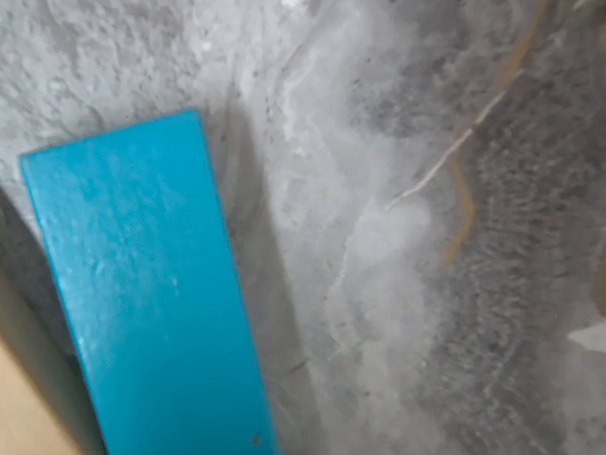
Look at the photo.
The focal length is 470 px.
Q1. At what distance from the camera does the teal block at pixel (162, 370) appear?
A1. 7.6 cm.

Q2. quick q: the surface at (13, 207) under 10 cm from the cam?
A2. Yep.

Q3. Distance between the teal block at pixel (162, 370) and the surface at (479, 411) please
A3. 6.8 cm.

